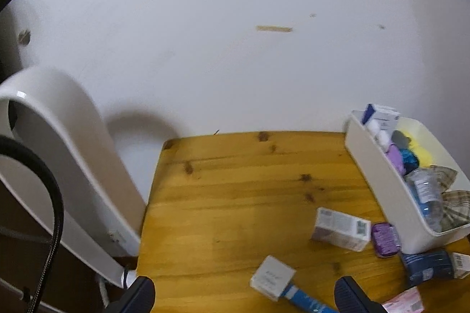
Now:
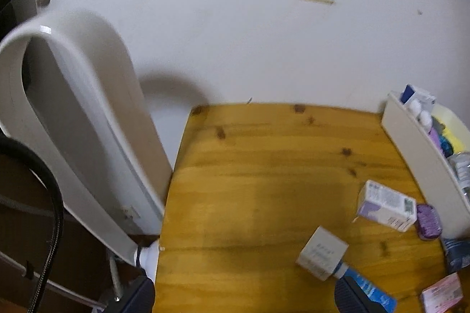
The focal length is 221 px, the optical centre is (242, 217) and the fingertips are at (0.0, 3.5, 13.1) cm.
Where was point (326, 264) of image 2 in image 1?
[274, 288]
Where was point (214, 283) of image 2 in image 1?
[184, 304]
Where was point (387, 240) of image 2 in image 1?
[341, 261]
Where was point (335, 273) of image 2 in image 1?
[284, 295]
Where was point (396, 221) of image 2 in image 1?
[349, 243]
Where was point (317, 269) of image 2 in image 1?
[268, 292]
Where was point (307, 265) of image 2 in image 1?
[259, 289]
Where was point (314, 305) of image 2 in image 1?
out of view
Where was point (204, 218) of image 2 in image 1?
[174, 249]
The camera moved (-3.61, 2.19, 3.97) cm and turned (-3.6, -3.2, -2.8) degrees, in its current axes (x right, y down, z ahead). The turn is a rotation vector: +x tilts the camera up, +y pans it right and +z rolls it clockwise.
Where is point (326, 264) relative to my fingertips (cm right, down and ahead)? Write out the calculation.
Same point in image 1: (274, 288)
Lens distortion: too large to triangulate
Estimated depth ≈ 20.9 cm
Right of the camera ≈ 8.6 cm
Down from the camera ≈ 4.8 cm
Offset = (right, down, depth) - fingertips = (8.6, 4.8, 20.9) - (0.0, 3.5, 13.1) = (8.6, 1.3, 7.8) cm
Would the fingertips close on that exact spot? no
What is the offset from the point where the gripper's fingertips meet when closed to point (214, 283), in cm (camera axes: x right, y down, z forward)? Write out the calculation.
Same point in image 1: (184, 304)
Lens distortion: too large to triangulate
Estimated depth ≈ 23.3 cm
Right of the camera ≈ -3.0 cm
Down from the camera ≈ 7.2 cm
Offset = (right, down, depth) - fingertips = (-3.0, 7.2, 23.3) - (0.0, 3.5, 13.1) = (-3.0, 3.7, 10.2) cm
Would the fingertips close on that exact spot? no
